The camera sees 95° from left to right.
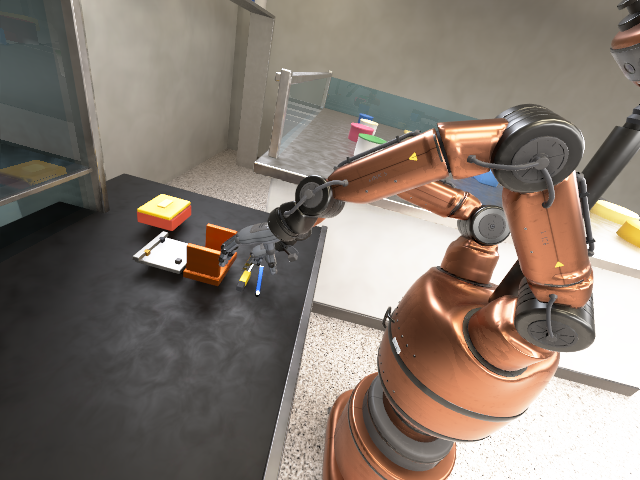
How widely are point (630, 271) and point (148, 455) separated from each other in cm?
216.1

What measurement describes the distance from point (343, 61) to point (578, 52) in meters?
2.84

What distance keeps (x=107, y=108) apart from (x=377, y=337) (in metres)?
2.53

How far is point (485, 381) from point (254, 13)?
3.94 m

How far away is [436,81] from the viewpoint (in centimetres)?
384.1

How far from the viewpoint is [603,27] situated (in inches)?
133.42

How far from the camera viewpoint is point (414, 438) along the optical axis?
910 millimetres

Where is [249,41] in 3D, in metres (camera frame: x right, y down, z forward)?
(-0.806, -2.270, 3.335)

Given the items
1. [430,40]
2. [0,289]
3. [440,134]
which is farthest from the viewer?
[430,40]

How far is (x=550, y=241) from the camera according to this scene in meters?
0.42

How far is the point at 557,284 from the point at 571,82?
4749 millimetres

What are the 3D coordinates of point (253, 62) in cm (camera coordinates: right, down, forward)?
(-78.3, -209.1, 343.6)

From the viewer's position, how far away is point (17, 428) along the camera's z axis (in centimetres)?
52.0

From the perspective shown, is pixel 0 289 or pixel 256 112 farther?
pixel 256 112

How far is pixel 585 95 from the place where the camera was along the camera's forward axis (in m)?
3.73

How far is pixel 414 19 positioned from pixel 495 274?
3.41 m

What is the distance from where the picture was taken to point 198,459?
21.49 inches

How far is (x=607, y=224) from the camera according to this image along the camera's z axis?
2141mm

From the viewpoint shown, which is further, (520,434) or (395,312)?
(520,434)

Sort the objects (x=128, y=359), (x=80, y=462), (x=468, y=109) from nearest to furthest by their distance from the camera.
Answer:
(x=80, y=462) → (x=128, y=359) → (x=468, y=109)

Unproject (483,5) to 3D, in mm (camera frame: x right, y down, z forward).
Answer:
(1913, -2744, 3412)

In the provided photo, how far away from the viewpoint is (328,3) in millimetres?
3566

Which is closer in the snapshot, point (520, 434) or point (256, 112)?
point (520, 434)
